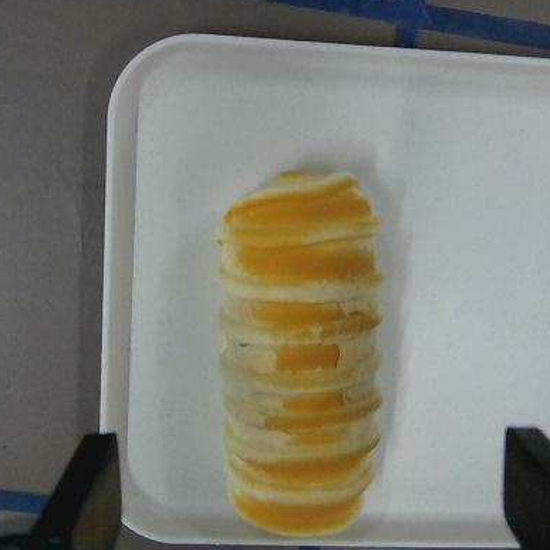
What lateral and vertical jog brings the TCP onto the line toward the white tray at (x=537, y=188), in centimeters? right 10.9 cm, up 5.6 cm
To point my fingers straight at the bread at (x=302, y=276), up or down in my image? up
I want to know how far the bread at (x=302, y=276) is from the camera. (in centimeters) 24.8 cm
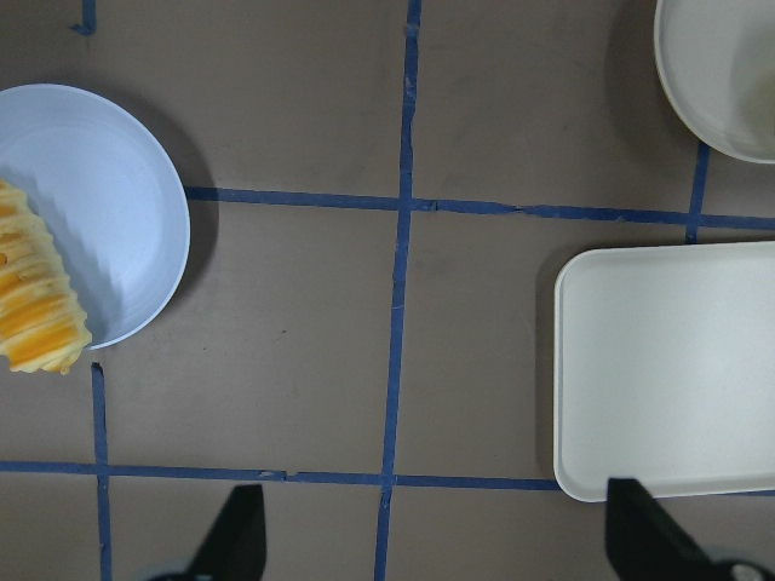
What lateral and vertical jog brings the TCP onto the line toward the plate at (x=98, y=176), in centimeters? left 24.1 cm, up 12.2 cm
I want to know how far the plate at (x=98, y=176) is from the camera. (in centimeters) 43.7 cm
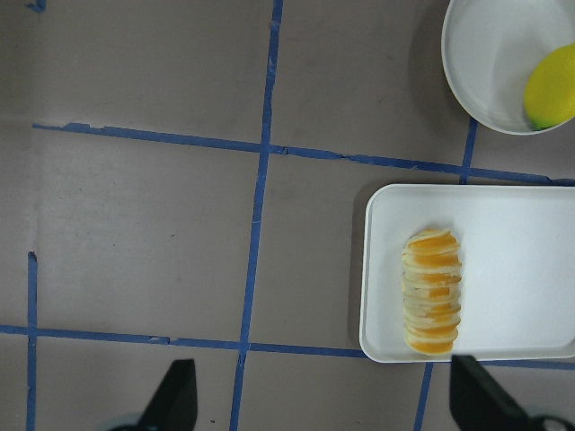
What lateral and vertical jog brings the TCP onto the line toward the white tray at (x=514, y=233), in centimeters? right 26.4 cm, up 0.4 cm
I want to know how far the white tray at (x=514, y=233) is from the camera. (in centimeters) 51.2 cm
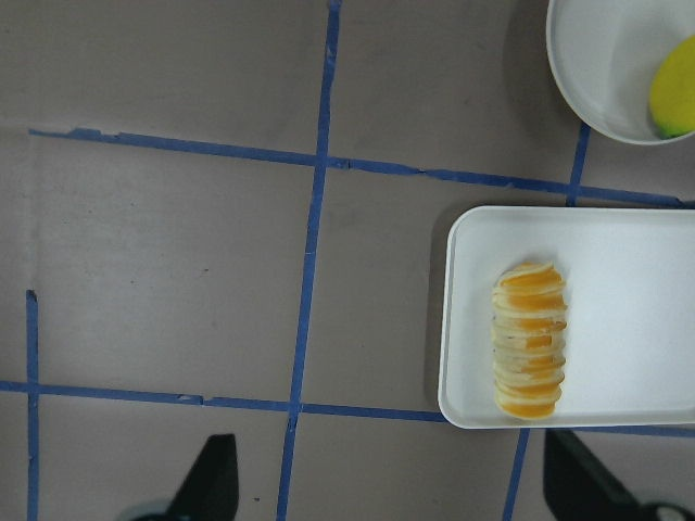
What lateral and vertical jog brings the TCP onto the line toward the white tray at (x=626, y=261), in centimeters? right 25.7 cm, up 2.7 cm
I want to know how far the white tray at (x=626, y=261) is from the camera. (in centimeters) 49.1 cm
